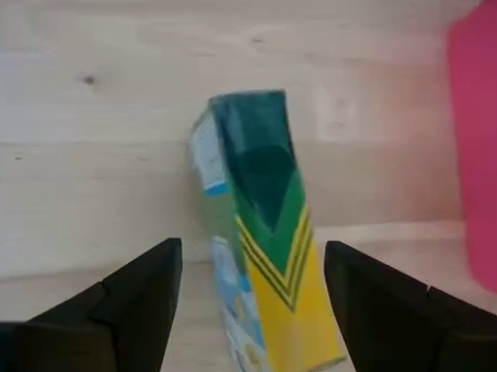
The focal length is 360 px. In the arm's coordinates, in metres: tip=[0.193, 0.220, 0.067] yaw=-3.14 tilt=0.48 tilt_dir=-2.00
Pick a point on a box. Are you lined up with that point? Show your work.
Box: at (277, 313)
Spot straight below the gripper: (234, 250)
Error right in the picture: about 0.014 m
Error up in the picture: about -0.022 m
Picture right, in the arm's axes = (cos(yaw), sin(yaw)) = (cos(-3.14), sin(-3.14)) = (-1.000, -0.002)
Picture up, in the arm's axes = (-sin(yaw), cos(yaw)) = (0.002, -1.000)
Move = error right * picture right + error up * picture up = 0.014 * (-1.000, -0.002) + (-0.022) * (0.002, -1.000) = (-0.014, 0.022) m
Goal = tip + move = (0.193, 0.220) + (-0.014, 0.022) = (0.179, 0.242) m
Length of the move = sqrt((-0.014)^2 + 0.022^2) = 0.026 m
Lined up (within 0.02 m)? 0.026 >= 0.02, so no
